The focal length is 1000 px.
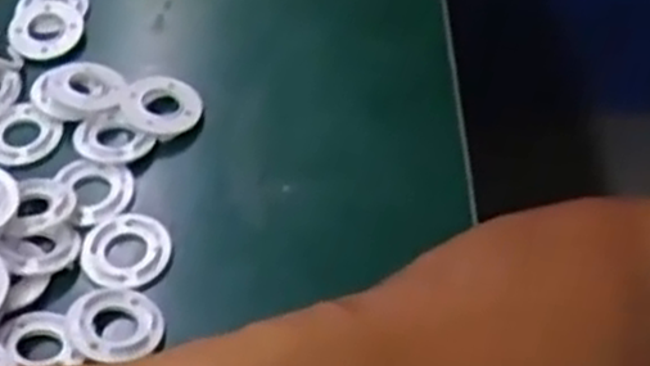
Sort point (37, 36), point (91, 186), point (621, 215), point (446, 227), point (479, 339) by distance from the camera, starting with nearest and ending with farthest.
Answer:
1. point (479, 339)
2. point (621, 215)
3. point (446, 227)
4. point (91, 186)
5. point (37, 36)

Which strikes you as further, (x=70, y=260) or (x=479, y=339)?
(x=70, y=260)

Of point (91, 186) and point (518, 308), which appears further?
point (91, 186)

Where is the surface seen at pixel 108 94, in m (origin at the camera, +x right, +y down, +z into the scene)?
(-0.121, -0.049, 0.553)

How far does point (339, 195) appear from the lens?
512mm

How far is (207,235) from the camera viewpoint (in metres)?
0.505

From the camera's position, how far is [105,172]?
0.530 m

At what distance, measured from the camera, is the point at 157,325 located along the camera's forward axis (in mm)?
470

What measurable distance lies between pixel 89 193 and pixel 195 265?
0.079 m

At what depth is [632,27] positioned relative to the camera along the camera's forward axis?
1.364 meters

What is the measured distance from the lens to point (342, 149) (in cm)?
53.3

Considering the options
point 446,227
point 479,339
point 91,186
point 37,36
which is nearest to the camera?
point 479,339

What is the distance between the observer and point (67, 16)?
1.948 ft

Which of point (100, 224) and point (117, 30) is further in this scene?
point (117, 30)

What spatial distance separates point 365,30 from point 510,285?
0.246 meters

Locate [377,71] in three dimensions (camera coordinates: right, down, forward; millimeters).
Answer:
(30, -64, 574)

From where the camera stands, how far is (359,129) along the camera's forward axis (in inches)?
21.40

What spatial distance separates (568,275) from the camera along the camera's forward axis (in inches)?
15.64

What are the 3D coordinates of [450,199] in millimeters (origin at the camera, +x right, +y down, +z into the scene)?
(59, 8, 480)

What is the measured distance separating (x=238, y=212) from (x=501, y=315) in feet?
0.568

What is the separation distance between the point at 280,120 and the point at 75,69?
0.121 m

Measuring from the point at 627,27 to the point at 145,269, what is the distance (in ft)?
3.398

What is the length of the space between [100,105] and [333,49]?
14.0cm
